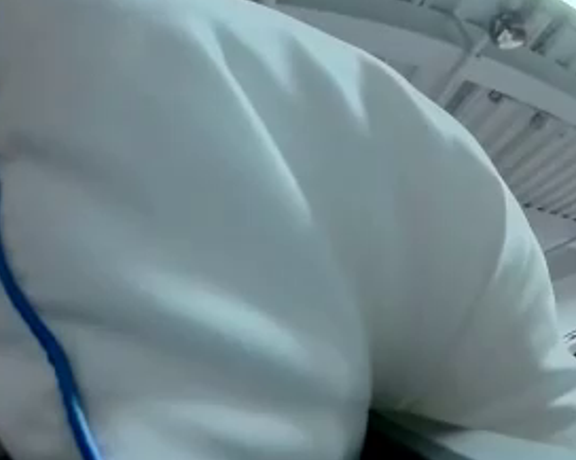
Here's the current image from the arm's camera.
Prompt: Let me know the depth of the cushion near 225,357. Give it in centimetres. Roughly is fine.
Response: 6 centimetres

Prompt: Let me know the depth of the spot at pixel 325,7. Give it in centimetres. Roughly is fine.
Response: 143 centimetres

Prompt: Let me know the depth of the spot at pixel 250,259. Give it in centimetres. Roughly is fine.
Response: 6 centimetres

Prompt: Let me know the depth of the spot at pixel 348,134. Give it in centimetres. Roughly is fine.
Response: 8 centimetres

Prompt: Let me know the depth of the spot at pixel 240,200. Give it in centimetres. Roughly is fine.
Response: 6 centimetres

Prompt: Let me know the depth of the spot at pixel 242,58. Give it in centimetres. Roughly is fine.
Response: 7 centimetres

